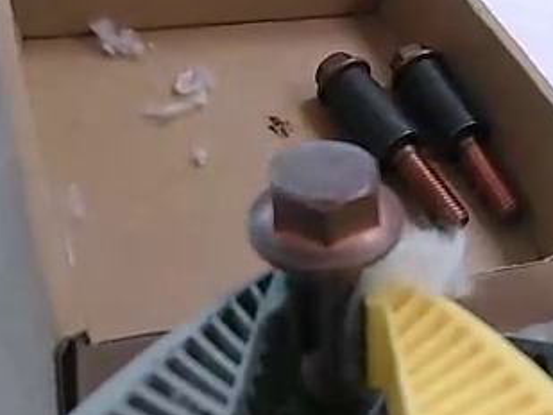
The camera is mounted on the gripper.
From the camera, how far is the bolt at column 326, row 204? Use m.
About 0.114 metres.
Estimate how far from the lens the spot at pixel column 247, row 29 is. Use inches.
The depth is 14.3 inches.
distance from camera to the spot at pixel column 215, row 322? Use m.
Somewhere near 0.116 metres.
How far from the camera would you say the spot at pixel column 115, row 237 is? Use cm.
The spot at pixel column 115, row 237 sits about 28.4 centimetres away.
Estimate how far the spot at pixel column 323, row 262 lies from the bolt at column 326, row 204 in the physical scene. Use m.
Roughly 0.009 metres.
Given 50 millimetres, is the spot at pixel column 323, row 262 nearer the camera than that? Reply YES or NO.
NO
